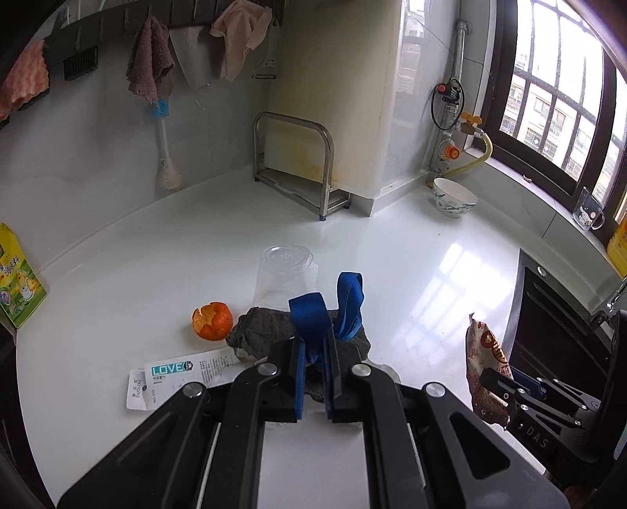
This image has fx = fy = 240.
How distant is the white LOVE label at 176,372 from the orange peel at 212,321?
Roughly 68 mm

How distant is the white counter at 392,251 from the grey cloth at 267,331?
Roughly 264 mm

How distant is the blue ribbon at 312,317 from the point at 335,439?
Roughly 160 mm

